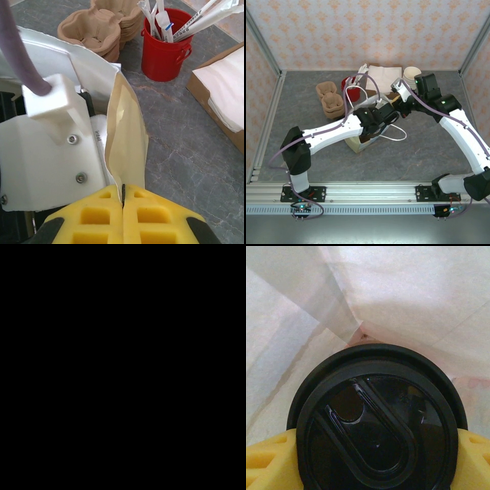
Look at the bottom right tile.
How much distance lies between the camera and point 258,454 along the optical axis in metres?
0.072

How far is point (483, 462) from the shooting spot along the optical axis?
64mm

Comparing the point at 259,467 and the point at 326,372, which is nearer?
the point at 259,467

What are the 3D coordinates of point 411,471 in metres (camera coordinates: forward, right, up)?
(0.079, 0.017, -0.042)

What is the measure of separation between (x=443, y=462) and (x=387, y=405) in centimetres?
3.2

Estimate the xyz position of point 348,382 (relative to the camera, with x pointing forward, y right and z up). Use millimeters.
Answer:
(82, -8, -6)

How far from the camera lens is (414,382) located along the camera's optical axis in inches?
3.16

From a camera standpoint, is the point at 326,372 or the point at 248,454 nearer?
the point at 248,454

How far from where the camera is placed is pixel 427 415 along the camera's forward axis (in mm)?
82

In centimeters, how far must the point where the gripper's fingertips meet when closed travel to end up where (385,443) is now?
1.2

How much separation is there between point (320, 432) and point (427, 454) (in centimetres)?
4.5

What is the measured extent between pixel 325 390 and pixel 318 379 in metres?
0.014

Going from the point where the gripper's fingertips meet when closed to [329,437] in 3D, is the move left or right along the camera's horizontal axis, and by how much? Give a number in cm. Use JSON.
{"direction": "left", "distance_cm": 2.0}

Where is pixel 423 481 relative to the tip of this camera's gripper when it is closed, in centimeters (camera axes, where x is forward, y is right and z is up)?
(-1.3, 1.9, -1.1)

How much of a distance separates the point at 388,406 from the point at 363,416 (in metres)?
0.012

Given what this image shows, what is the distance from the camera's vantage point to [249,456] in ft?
0.237

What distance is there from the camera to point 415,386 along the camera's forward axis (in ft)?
0.266

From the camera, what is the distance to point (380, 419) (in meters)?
0.082

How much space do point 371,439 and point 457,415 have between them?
40 mm

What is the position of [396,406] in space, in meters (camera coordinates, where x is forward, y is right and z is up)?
(0.082, 0.012, -0.016)

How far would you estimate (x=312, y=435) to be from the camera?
82mm

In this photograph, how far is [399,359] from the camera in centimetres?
9.1
